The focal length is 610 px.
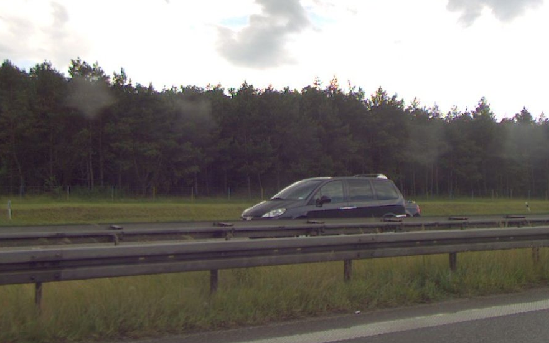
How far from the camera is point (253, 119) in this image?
63247 mm

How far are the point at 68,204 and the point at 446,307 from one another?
113 feet

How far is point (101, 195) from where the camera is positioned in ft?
157

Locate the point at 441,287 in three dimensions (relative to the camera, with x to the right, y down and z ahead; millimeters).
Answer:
(2140, 1436, 8105)

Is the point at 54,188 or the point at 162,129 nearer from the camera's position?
the point at 54,188

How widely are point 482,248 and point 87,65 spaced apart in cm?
4572

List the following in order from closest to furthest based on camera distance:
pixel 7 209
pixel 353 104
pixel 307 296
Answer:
pixel 307 296 < pixel 7 209 < pixel 353 104

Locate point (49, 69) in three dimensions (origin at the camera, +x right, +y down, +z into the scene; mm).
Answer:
(-22909, -9983, 60885)

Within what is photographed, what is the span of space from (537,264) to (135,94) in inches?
1878

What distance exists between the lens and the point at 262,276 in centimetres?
763

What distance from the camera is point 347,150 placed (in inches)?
2552

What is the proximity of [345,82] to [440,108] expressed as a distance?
15355 mm

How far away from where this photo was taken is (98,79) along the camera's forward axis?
165 feet

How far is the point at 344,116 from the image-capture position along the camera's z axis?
69156 millimetres

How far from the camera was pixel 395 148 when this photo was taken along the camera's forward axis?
68031 millimetres

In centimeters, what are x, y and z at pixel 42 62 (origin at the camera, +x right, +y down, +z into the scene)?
(-2353, -1057, 6039)

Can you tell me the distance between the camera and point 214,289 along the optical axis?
6904mm

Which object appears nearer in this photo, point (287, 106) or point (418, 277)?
point (418, 277)

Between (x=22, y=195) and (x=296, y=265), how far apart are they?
41801mm

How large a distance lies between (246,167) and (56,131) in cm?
2089

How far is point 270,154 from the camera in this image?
58672 mm

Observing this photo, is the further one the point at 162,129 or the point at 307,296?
the point at 162,129

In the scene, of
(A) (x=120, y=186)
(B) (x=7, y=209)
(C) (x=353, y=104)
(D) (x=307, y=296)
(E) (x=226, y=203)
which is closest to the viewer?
(D) (x=307, y=296)
